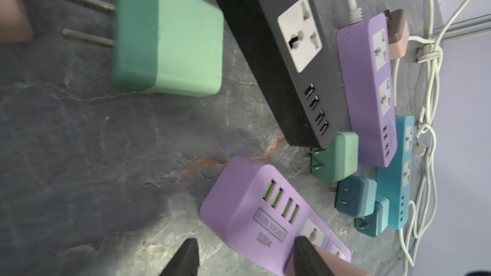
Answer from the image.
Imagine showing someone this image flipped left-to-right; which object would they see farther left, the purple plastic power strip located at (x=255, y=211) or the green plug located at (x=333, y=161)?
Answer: the green plug
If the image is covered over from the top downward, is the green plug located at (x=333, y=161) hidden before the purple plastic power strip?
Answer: yes
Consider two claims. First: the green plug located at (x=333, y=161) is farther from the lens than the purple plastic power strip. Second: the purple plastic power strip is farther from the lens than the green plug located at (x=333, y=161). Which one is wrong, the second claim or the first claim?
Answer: the second claim
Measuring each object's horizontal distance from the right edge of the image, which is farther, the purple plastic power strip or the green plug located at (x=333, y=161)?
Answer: the purple plastic power strip
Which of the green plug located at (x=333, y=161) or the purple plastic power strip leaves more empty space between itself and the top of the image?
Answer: the purple plastic power strip
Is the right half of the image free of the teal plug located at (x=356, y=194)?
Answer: no
